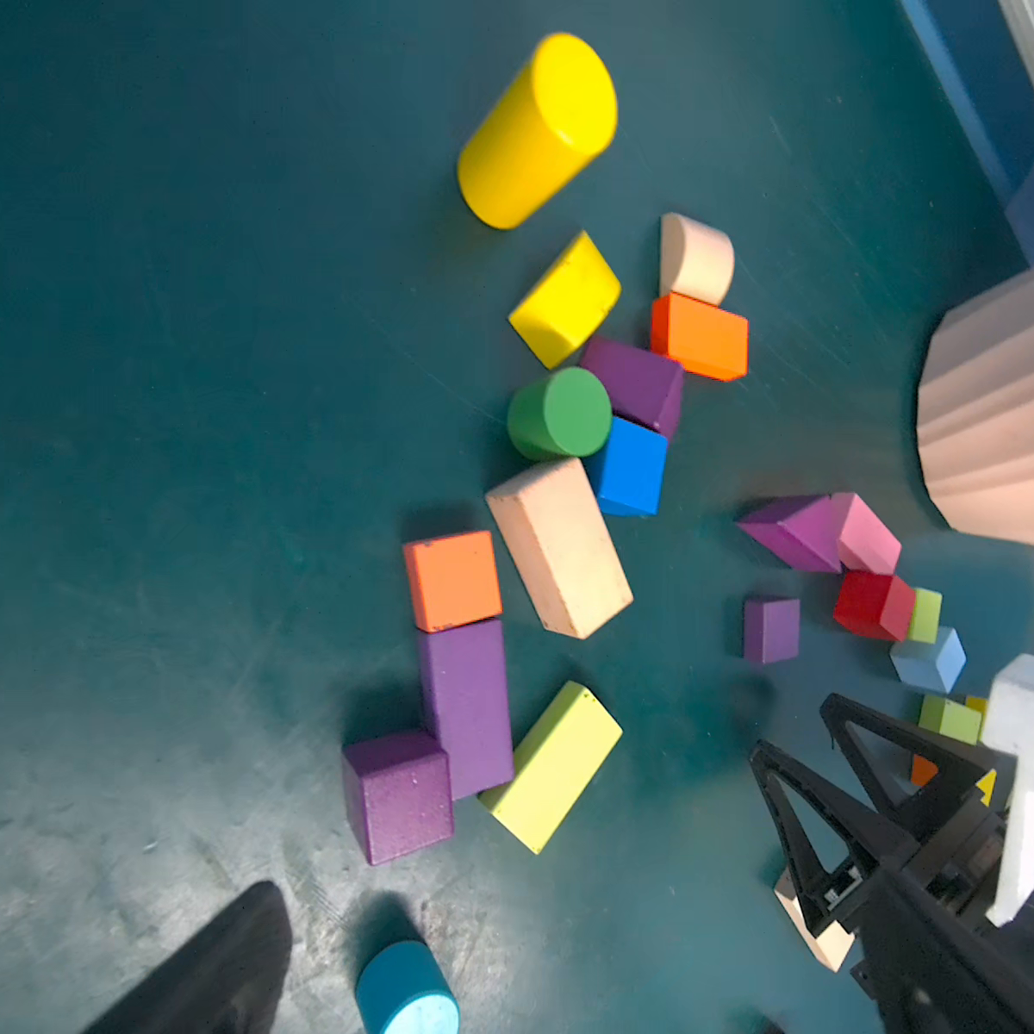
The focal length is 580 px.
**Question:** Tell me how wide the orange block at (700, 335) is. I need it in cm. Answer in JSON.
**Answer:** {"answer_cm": 3.0}

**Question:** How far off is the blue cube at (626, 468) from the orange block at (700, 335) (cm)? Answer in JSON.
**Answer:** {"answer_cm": 8.1}

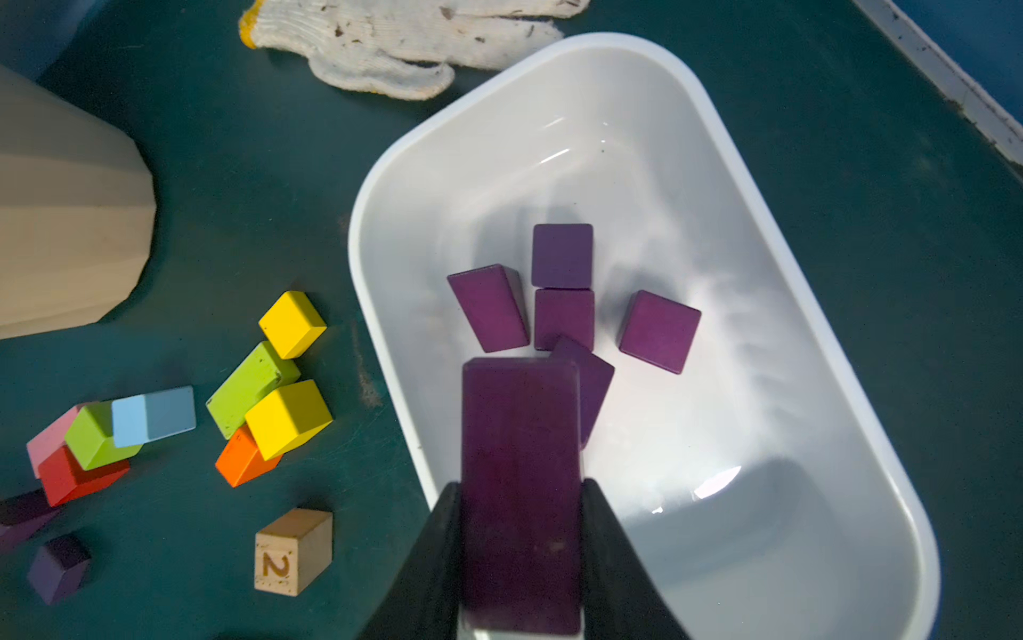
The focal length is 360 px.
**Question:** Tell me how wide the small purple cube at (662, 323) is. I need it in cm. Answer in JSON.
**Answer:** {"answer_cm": 3.0}

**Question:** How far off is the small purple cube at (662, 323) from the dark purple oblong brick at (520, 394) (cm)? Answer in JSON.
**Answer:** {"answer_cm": 10.7}

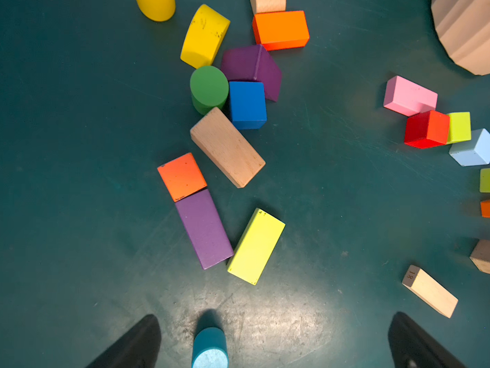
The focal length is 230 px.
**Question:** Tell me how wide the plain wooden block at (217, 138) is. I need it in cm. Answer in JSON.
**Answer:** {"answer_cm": 3.1}

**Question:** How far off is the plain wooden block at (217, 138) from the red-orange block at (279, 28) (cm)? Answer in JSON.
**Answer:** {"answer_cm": 11.7}

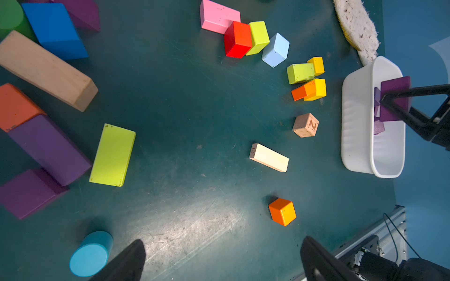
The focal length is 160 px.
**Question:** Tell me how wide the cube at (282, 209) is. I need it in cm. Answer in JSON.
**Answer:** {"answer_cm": 3.9}

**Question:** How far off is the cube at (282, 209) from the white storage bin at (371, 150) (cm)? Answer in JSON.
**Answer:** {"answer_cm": 22.8}

